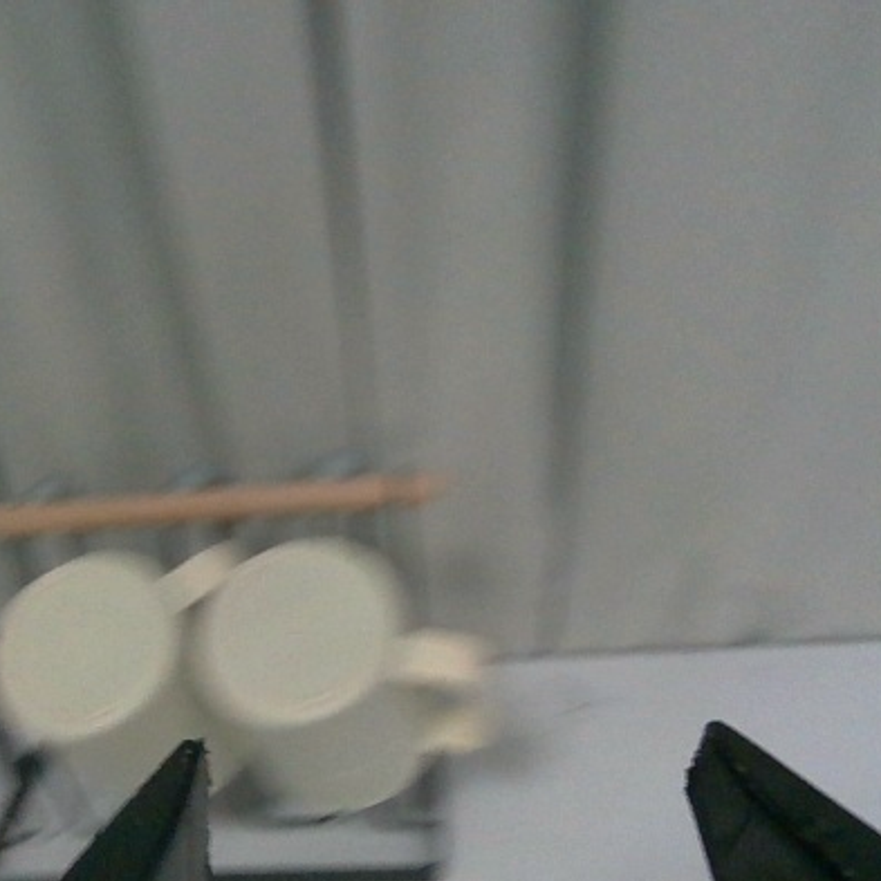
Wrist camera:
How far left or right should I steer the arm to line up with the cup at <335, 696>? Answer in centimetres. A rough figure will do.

Should be 1 cm to the left.

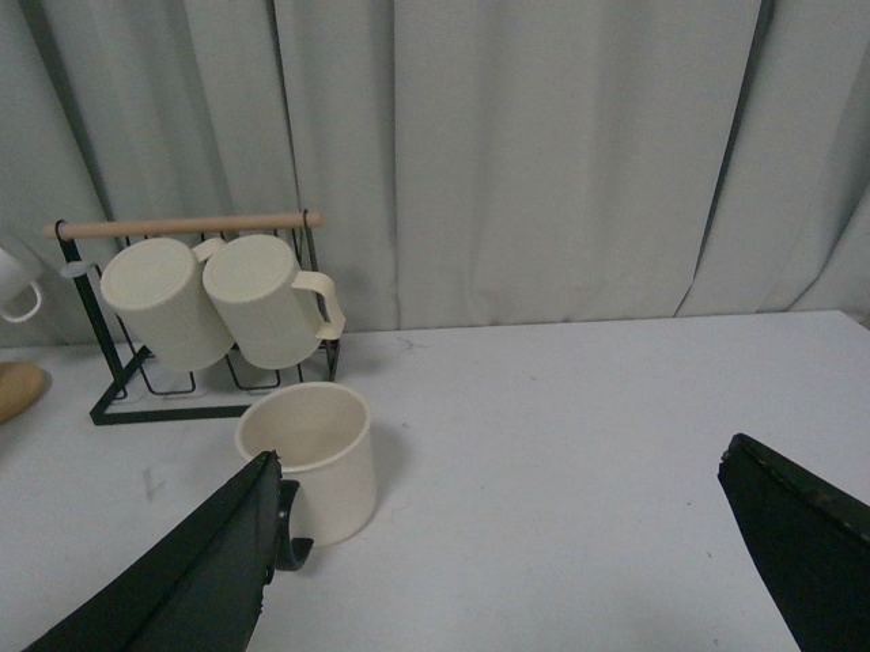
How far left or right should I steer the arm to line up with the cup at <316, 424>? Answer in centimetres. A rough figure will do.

Should be 11 cm to the left.

